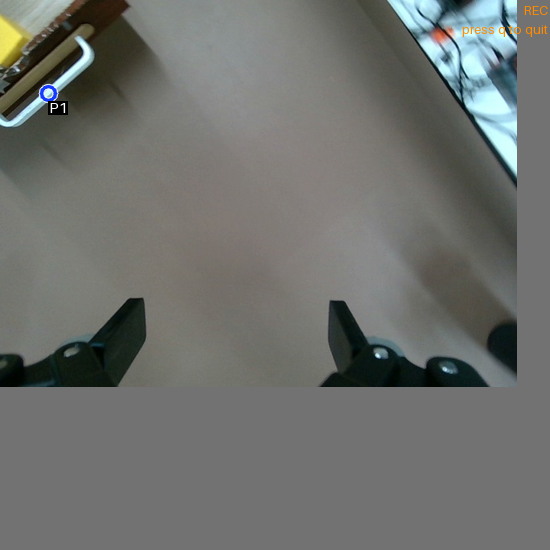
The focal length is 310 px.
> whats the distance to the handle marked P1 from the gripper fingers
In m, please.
0.428 m
